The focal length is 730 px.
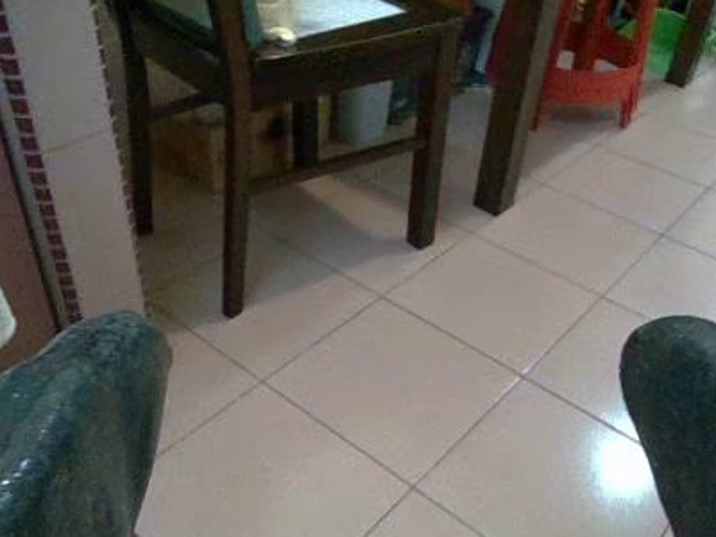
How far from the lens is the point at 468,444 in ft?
3.264

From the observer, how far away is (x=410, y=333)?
3.833ft

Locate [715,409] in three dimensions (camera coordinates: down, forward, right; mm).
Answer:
(15, 77, 39)

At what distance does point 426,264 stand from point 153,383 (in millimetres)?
1234

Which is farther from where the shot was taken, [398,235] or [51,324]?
[398,235]

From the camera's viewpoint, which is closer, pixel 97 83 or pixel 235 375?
pixel 97 83

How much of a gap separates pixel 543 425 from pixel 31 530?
1027 millimetres

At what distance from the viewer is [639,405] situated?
0.321ft

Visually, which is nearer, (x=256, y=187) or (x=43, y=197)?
(x=43, y=197)

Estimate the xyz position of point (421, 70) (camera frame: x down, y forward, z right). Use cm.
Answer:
(-29.9, 112.1, 9.7)

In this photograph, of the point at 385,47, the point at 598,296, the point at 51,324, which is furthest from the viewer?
the point at 598,296

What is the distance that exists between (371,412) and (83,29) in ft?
2.001

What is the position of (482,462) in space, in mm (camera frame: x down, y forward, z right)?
(265, 971, 170)

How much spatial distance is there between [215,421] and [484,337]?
443mm

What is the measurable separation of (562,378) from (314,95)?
1.831 ft

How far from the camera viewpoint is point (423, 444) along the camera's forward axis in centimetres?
99.4

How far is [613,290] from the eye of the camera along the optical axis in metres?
1.269

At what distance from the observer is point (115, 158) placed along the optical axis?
0.830 m

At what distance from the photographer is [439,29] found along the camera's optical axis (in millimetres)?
1095

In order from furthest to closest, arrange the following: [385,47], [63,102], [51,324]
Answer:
[385,47]
[51,324]
[63,102]

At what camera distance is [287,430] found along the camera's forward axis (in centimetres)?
100.9

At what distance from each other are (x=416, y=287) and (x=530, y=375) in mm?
265

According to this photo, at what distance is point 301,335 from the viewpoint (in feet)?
3.807
